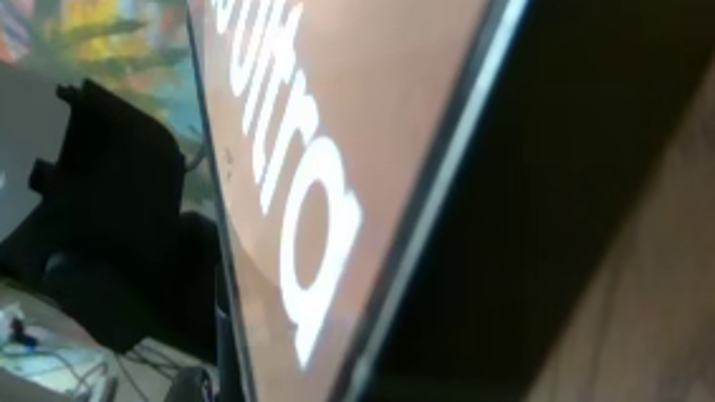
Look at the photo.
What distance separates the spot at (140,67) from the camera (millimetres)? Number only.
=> 1248
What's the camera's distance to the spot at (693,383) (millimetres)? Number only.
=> 266
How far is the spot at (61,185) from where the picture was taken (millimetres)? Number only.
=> 308
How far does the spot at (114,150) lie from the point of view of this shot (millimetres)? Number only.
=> 330
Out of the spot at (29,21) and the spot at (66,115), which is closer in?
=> spot at (66,115)
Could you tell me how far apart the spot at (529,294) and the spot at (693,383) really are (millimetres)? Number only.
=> 238
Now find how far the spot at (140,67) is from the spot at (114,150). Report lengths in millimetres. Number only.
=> 968
